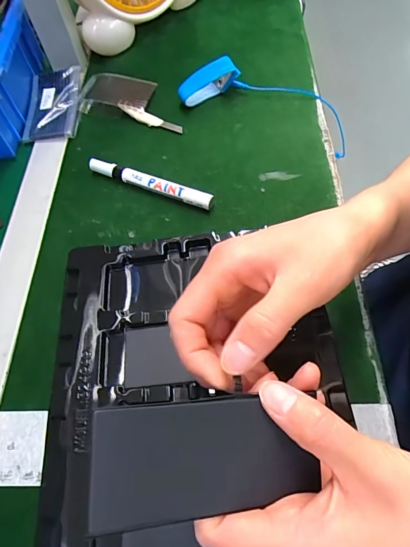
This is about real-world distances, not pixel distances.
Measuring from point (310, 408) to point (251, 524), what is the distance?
55 mm

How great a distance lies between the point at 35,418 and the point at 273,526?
0.21m

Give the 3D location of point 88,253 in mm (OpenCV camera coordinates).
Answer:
(-106, -18, 342)

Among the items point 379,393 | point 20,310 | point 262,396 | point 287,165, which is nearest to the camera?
point 262,396

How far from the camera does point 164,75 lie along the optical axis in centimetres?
47.4

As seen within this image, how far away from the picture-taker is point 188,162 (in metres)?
0.41

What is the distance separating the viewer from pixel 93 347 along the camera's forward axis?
0.991 feet

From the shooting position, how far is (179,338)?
195mm

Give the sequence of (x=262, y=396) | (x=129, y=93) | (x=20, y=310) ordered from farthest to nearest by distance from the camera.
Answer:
(x=129, y=93), (x=20, y=310), (x=262, y=396)

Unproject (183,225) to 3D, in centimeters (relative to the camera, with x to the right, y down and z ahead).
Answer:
(-2.1, -4.7, 36.8)

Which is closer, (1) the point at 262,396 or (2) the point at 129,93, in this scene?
(1) the point at 262,396

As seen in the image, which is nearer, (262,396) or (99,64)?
(262,396)

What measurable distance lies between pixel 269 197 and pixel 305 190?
3.7cm

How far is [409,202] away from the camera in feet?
0.82

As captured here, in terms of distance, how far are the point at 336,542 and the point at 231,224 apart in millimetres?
260

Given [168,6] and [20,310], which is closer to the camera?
[20,310]

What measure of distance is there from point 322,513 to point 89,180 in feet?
1.17

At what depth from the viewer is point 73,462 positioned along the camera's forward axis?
26.6 cm

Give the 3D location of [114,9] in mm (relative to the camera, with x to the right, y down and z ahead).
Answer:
(-113, -331, 462)

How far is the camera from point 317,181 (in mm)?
380

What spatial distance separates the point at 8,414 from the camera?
0.30m

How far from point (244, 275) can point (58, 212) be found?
263 mm

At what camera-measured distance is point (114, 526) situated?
15.4 centimetres
